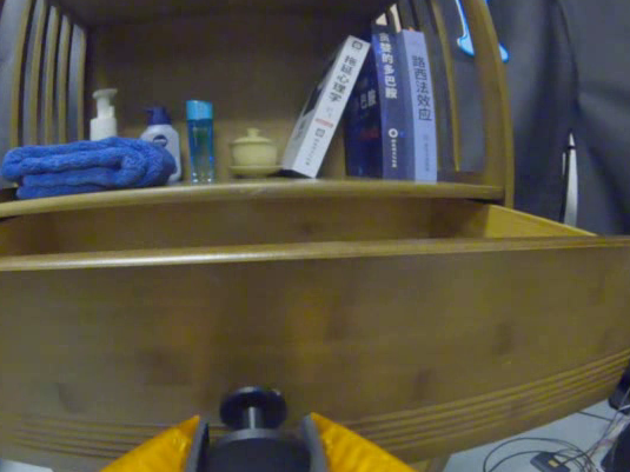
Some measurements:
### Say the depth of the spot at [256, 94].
about 63.5 cm

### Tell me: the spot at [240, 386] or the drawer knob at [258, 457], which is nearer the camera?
the drawer knob at [258, 457]

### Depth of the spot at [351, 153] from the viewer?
about 63.8 cm

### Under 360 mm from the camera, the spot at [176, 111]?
no

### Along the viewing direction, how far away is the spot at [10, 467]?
about 53.4 cm

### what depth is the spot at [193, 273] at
about 12.5 cm

